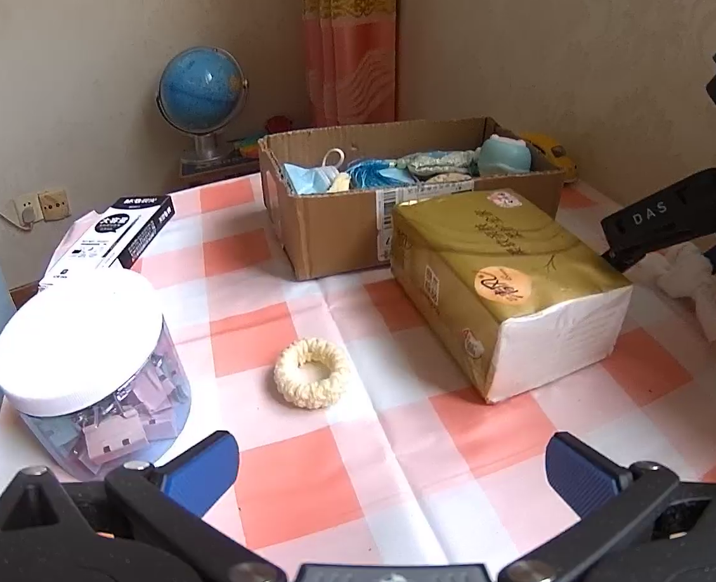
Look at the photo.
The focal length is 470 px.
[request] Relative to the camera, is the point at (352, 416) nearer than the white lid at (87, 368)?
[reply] No.
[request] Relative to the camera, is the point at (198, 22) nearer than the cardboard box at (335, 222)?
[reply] No.
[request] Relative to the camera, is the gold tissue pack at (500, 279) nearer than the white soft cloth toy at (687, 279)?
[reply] Yes.
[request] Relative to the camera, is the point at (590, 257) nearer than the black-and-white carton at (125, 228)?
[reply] Yes.
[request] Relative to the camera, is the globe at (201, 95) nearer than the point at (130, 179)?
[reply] Yes.
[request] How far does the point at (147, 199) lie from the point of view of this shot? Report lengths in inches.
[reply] Its depth is about 17 inches.
